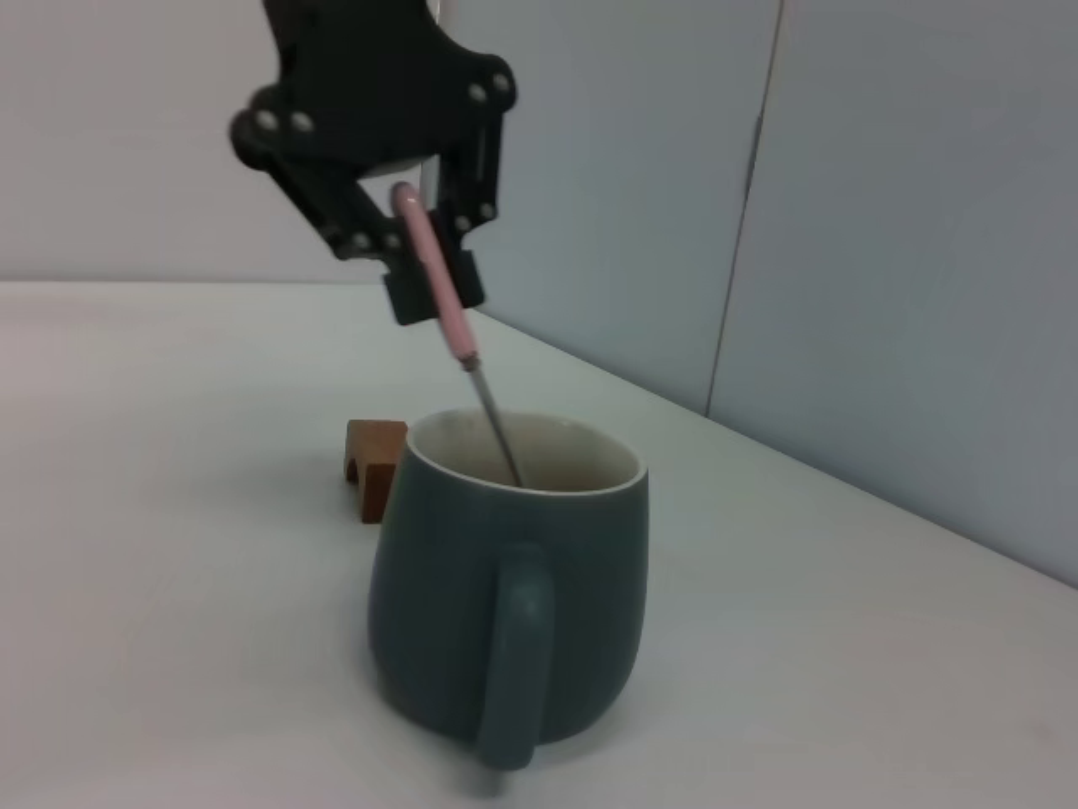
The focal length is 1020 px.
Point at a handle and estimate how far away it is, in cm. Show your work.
Pixel: (522, 641)
Opposite edges: (505, 768), (533, 546)
Apparent size = sqrt((533 - 505)^2 + (768 - 546)^2) = 224 px
Physical size ≈ 6.1 cm
Depth = focal length * physical size / apparent size = 1020 * 6.1 / 224 = 27.8 cm
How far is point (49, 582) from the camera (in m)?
0.384
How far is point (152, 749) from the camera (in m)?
0.303
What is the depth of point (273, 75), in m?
0.879
